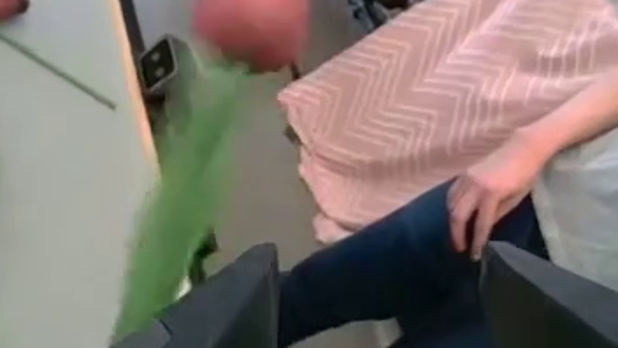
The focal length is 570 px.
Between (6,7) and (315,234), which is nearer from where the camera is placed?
(6,7)

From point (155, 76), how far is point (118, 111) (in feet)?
0.164

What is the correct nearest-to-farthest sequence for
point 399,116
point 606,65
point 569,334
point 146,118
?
point 569,334 < point 146,118 < point 606,65 < point 399,116

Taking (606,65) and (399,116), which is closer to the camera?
(606,65)

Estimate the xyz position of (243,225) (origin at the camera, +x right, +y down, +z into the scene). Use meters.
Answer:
(-0.219, 0.173, 1.909)

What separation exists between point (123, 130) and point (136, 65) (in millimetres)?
85

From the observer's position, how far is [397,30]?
7.454 ft

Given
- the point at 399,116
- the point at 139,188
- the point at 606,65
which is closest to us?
the point at 139,188

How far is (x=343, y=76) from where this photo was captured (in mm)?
2384

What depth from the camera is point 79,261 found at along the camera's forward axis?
15.60 inches

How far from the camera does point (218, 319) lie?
7.3 centimetres

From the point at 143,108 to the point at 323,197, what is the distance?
181.0 cm

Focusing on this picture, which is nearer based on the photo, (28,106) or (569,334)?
(569,334)

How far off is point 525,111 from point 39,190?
5.728 feet

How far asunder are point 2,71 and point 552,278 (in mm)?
442

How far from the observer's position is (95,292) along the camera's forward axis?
393mm

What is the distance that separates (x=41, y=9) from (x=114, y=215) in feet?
0.637

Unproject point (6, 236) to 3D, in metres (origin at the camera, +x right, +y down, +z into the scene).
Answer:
(-0.193, 0.040, 0.366)

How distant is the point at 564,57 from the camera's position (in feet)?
5.955

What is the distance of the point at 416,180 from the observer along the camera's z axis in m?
2.129

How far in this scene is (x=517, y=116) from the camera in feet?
6.202

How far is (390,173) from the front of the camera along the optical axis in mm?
2186

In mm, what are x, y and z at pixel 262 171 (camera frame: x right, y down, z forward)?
(-174, -9, 2151)
